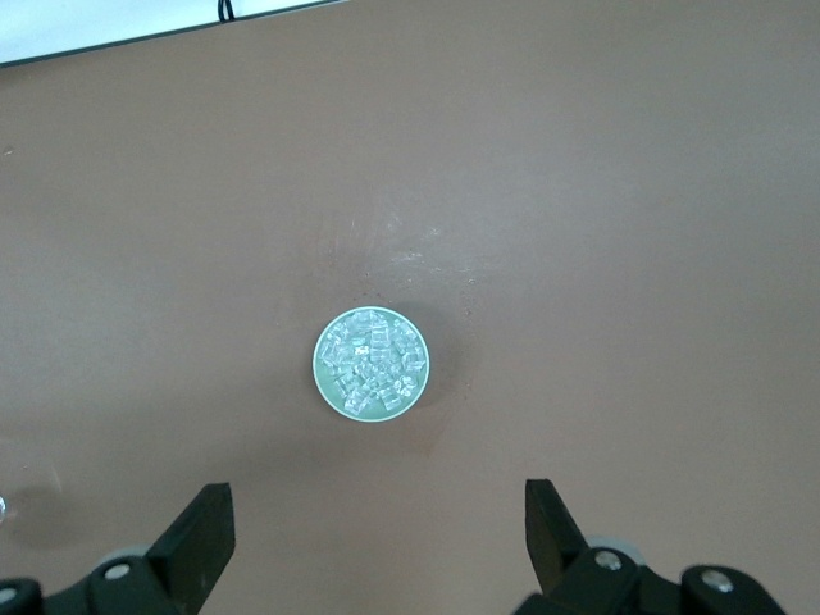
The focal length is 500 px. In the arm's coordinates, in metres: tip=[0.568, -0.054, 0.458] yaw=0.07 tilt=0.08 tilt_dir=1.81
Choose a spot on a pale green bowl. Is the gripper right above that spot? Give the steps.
Pale green bowl: pixel (377, 413)
Spot straight below the gripper: (405, 349)
Error right in the image ~ -0.033 m
Error up in the image ~ -0.075 m
Image right, in the arm's axes = (cos(yaw), sin(yaw)) = (cos(0.07), sin(0.07)) = (0.998, 0.070)
Image up, in the arm's axes = (-sin(yaw), cos(yaw)) = (-0.070, 0.998)
Move = error right * image right + error up * image up = -0.033 * (0.998, 0.070) + (-0.075) * (-0.070, 0.998) = (-0.028, -0.077) m
Goal = tip + move = (0.568, -0.054) + (-0.028, -0.077) = (0.540, -0.131) m
Distance to move = sqrt((-0.028)**2 + (-0.077)**2) = 0.082 m
Lined up (within 0.02 m)? 0.082 >= 0.02, so no
